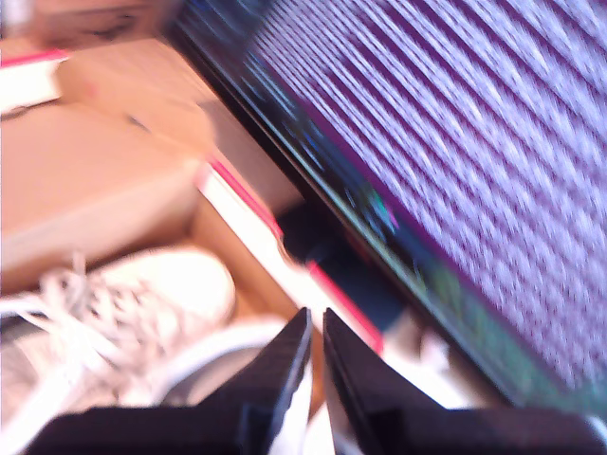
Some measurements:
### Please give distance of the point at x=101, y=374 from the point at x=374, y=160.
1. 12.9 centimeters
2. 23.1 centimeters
2. 23.1 centimeters

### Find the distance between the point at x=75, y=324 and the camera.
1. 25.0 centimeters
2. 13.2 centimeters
1. 25.0 centimeters

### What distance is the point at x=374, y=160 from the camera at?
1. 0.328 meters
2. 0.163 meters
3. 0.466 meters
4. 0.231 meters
1. 0.328 meters

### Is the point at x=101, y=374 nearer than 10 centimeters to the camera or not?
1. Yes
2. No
2. No

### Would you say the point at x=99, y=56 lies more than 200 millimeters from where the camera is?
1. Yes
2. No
1. Yes

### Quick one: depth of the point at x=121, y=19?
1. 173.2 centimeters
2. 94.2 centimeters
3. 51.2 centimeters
3. 51.2 centimeters

